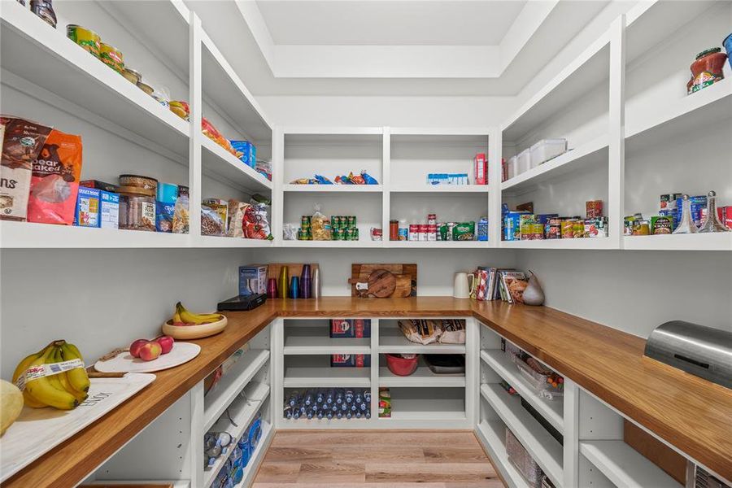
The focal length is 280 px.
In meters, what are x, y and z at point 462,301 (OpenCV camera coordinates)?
(0.78, 0.46, 2.26)

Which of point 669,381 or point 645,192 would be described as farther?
point 645,192

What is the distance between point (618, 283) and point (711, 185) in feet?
1.93

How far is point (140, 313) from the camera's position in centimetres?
126

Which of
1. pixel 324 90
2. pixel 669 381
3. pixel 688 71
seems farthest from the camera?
pixel 324 90

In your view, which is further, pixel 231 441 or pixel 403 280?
pixel 403 280

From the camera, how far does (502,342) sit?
6.31 feet

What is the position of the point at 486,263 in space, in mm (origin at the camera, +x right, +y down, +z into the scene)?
(1079, 178, 2492)

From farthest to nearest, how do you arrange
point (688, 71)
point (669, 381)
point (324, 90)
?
point (324, 90), point (688, 71), point (669, 381)

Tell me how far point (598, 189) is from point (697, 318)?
2.55ft

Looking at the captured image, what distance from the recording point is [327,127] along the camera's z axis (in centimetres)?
217

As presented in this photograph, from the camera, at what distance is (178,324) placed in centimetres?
135

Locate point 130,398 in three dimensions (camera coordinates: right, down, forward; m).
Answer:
(-0.70, 0.46, 0.83)

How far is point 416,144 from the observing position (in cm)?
245

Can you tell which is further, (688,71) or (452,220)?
(452,220)

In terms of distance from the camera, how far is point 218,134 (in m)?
1.45

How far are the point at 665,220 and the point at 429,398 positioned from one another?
6.02 ft

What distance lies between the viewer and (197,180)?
120 cm

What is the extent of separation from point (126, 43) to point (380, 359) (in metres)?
2.44

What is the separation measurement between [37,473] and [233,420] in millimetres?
1039

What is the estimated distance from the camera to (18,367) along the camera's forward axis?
771 mm

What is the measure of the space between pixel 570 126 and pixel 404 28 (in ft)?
4.25

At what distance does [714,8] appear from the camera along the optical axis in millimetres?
1082
